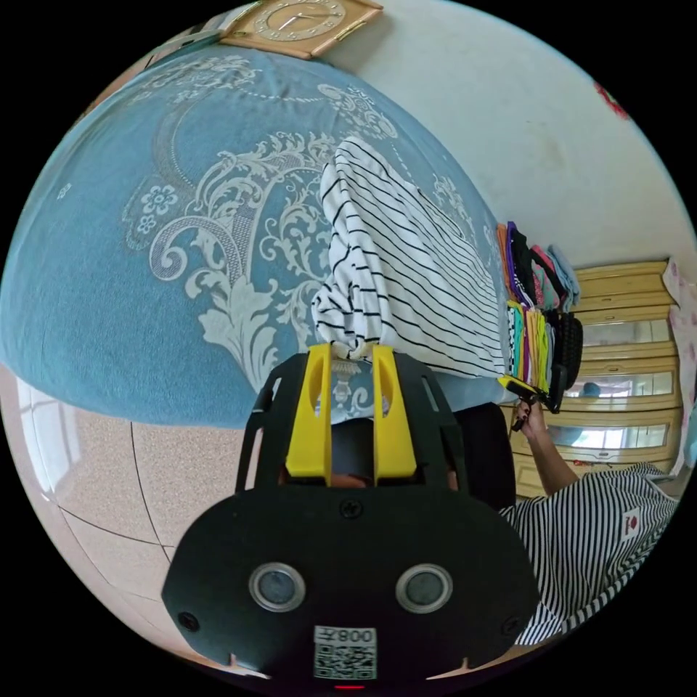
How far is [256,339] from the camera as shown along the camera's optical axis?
0.714ft

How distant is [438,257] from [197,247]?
1.649 feet

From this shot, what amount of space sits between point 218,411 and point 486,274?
3.127 ft

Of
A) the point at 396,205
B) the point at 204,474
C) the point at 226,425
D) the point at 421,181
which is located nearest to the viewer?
the point at 226,425

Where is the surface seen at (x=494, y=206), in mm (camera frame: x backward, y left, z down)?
(-1019, -1037, -1074)

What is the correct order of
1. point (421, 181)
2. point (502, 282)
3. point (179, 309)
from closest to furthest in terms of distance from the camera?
point (179, 309) < point (421, 181) < point (502, 282)

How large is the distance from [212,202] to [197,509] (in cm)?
122.8

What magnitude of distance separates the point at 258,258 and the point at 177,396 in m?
0.184

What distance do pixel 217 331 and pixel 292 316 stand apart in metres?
0.093

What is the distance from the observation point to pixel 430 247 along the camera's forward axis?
17.27 inches

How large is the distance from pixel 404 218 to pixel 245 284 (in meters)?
0.341

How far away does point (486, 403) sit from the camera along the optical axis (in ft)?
2.325

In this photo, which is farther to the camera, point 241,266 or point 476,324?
point 476,324

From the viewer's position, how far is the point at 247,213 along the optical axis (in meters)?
0.210

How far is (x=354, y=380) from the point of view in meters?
0.291

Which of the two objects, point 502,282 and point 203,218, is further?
point 502,282

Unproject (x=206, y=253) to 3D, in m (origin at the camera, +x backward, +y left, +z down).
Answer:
(-0.183, 0.167, -0.116)

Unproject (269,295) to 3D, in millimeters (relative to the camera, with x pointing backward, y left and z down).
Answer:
(-230, 99, -73)

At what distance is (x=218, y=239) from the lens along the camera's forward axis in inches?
7.46

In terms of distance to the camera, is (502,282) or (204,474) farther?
(502,282)

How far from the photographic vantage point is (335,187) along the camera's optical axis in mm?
262

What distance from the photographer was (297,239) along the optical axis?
0.831 feet

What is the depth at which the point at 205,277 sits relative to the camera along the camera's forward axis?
0.602ft
